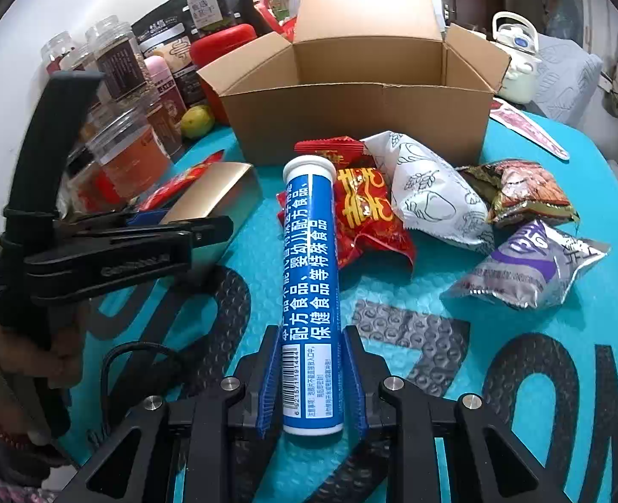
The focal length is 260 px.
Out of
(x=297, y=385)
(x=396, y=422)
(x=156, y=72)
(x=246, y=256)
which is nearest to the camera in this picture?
(x=396, y=422)

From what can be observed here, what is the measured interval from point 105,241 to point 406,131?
208mm

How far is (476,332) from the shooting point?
122mm

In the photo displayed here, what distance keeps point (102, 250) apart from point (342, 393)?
115 millimetres

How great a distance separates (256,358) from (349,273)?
0.09 m

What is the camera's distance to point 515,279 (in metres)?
0.10

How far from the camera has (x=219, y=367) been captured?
0.14 metres

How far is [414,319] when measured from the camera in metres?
0.14

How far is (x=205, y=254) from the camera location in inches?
6.90

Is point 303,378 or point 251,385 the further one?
point 303,378

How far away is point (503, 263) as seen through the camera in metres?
0.11

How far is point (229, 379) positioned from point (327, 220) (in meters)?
0.09

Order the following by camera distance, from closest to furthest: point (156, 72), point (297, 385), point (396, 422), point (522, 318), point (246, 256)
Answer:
point (396, 422) < point (297, 385) < point (522, 318) < point (246, 256) < point (156, 72)

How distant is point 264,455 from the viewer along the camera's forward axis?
10.3 cm

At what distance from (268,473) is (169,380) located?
84 mm

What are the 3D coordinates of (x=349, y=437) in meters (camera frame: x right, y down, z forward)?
(0.020, 0.090, 0.104)

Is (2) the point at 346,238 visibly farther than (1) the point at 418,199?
Yes

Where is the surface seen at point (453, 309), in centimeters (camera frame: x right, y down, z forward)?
(8.4, 3.3, 13.4)

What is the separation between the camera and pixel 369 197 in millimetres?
154

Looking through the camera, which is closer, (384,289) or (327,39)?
(384,289)

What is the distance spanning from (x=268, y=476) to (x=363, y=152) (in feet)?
0.66

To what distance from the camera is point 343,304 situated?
151 mm

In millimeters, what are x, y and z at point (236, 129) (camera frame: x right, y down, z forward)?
(-69, -117, 226)
